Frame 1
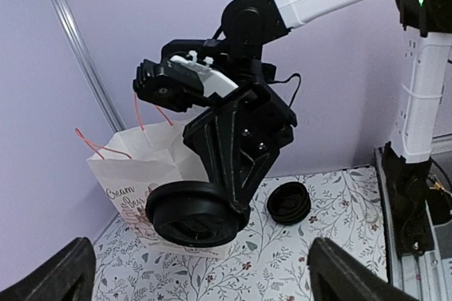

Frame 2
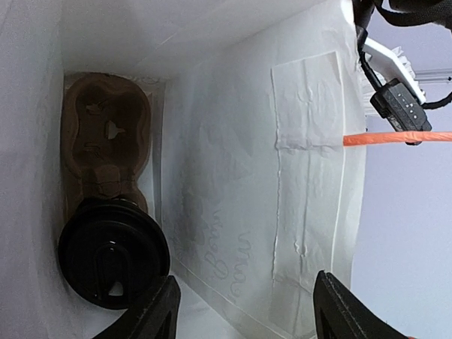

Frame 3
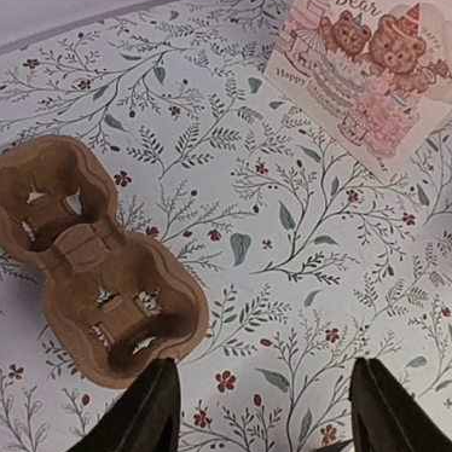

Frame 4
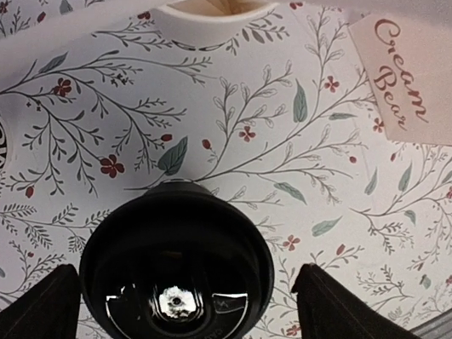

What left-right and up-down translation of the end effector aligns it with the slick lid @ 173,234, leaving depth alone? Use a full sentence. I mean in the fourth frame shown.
The gripper is lined up with the slick lid @ 173,234 once it moves 5 millimeters to the left and 11 millimeters up.
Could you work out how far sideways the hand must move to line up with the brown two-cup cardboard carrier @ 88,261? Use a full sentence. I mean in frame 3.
The side offset from the fingertips to the brown two-cup cardboard carrier @ 88,261 works out to 125 millimeters to the left.
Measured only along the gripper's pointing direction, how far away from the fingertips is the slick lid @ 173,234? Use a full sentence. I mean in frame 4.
Measured along the approach axis, the fingertips are short of the slick lid @ 173,234 by 14 millimeters.
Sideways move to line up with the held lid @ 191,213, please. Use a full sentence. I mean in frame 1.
The left/right gap between the gripper fingers and the held lid @ 191,213 measures 7 millimeters to the left.
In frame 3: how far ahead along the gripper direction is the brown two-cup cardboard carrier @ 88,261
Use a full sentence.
Only counting the approach direction, the brown two-cup cardboard carrier @ 88,261 is forward of the fingertip plane by 151 millimeters.
